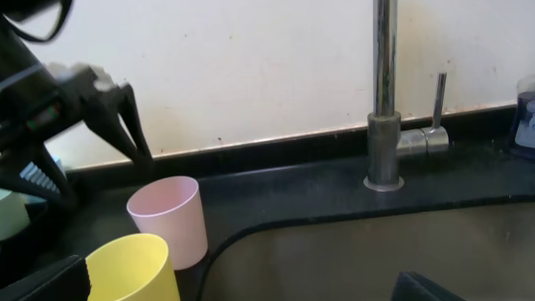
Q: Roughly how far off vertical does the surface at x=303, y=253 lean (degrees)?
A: 6
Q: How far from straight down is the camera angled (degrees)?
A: 65
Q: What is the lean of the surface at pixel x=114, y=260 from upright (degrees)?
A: 13
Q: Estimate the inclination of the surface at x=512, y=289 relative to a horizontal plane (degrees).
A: 80
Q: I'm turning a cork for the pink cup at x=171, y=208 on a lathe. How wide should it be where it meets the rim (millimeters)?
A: 67
